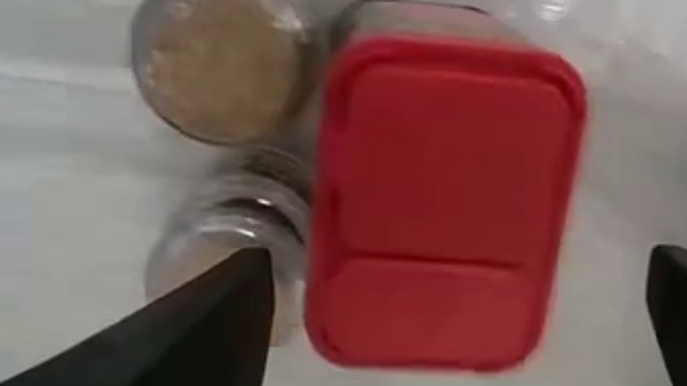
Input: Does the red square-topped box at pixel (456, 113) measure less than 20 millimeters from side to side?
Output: no
